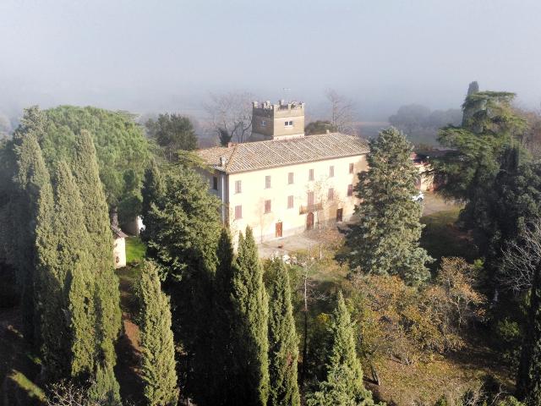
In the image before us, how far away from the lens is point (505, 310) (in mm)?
23906

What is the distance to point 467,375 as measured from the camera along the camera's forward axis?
66.9 feet

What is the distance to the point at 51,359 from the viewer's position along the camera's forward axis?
61.8ft

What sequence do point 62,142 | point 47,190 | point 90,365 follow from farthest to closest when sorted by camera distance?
point 62,142 → point 47,190 → point 90,365

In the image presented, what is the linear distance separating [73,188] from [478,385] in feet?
60.9

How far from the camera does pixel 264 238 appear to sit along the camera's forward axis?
3491cm

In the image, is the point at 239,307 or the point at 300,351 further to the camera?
the point at 300,351

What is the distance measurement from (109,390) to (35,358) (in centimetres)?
1028

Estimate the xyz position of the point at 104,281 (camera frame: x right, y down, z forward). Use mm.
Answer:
(-7450, 3507, 22188)

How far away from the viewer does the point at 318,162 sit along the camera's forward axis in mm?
36062

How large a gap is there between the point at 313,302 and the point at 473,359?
24.5 ft

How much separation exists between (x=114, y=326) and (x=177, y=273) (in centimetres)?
416

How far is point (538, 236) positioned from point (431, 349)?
23.9 feet

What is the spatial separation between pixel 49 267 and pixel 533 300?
743 inches

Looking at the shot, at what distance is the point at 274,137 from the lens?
1827 inches

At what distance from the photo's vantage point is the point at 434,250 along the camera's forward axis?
31531mm

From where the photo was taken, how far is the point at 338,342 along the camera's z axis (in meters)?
13.0

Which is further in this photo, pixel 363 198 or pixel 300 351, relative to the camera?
pixel 363 198

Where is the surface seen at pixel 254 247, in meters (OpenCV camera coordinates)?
(-0.53, 1.44, 16.00)

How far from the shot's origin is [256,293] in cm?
1596

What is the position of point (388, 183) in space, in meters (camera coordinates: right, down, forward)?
(5.98, -0.96, 25.09)

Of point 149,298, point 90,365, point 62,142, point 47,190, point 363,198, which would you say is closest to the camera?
point 149,298

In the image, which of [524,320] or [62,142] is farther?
[62,142]
